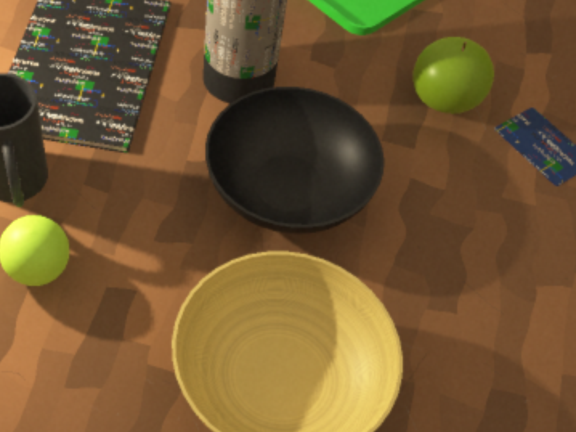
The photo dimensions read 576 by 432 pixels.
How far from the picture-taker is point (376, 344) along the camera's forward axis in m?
0.79

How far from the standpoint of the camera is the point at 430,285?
0.86 metres

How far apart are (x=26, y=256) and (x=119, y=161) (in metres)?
0.17

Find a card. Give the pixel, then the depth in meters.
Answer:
[544,146], 0.969 meters

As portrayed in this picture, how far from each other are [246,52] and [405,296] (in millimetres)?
274

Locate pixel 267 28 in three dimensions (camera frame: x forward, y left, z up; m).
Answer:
(0.878, 0.020, 0.177)

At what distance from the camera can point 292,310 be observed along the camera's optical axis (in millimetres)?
817

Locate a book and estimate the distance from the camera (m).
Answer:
(90, 63), 0.957 m

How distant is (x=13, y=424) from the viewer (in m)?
0.74

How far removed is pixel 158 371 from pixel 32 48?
392 mm

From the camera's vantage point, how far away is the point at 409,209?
90.8 centimetres

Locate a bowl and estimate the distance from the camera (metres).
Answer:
[294,159], 0.921 metres

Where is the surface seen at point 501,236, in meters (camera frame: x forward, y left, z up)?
(0.902, -0.196, -0.019)

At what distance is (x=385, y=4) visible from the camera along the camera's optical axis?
1.06 m

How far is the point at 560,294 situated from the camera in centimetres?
87.3

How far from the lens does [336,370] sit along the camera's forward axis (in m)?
0.80
